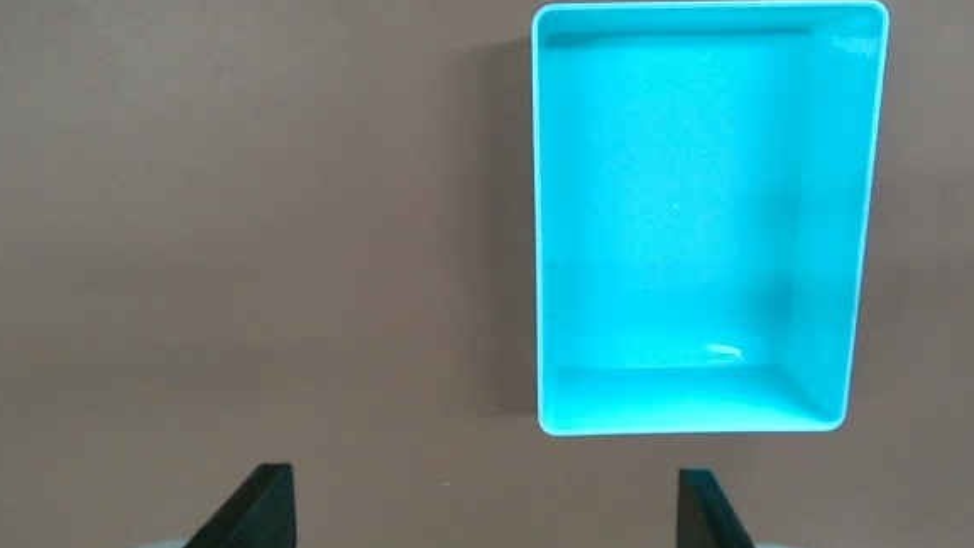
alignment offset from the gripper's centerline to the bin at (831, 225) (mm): right by 241 / up by 35
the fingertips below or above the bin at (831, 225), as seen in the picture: below
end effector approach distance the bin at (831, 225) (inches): 13.4
